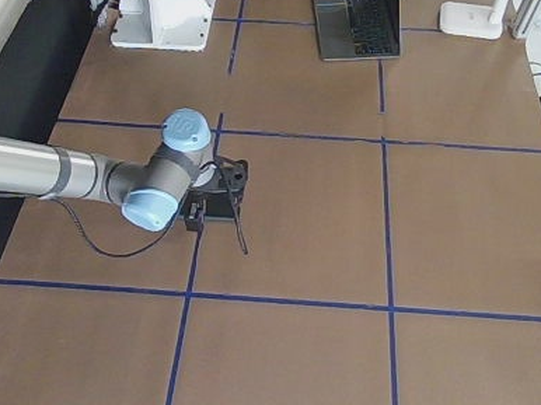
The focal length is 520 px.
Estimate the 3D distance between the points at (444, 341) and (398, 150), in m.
0.437
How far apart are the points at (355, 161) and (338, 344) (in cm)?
41.3
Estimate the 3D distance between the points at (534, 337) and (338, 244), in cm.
40.6
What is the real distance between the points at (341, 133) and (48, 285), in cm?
71.5
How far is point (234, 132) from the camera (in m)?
1.256
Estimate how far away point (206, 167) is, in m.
0.902
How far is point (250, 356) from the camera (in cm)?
95.6
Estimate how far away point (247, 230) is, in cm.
110.3
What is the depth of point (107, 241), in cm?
109.0
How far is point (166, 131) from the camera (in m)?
0.826
